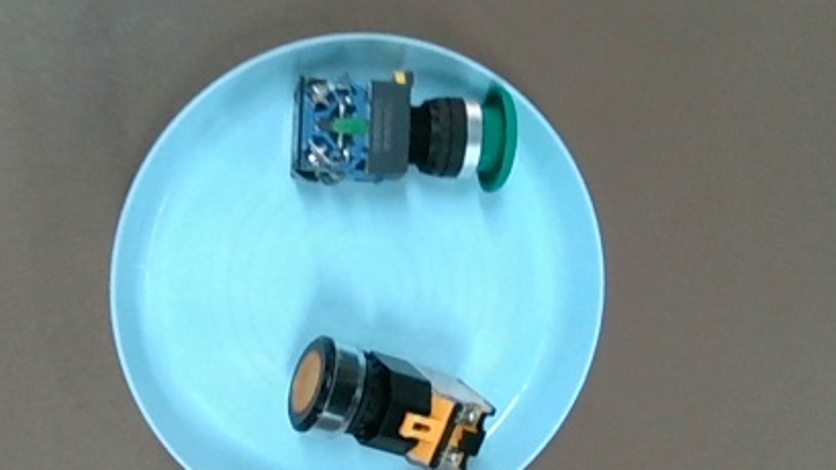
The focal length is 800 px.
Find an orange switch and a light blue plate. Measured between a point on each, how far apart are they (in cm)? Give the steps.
Orange switch: pixel (389, 409), depth ≈ 27.0 cm
Light blue plate: pixel (231, 287), depth ≈ 29.6 cm
Offset in the image plane ≈ 7.0 cm
Depth offset = 29.6 - 27.0 = 2.6 cm
Total distance = sqrt(offset in the image plane^2 + depth offset^2) = sqrt(7.0^2 + 2.6^2) = 7.5 cm
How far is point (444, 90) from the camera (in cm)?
29.6
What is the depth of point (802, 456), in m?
0.343
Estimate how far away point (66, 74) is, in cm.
28.4
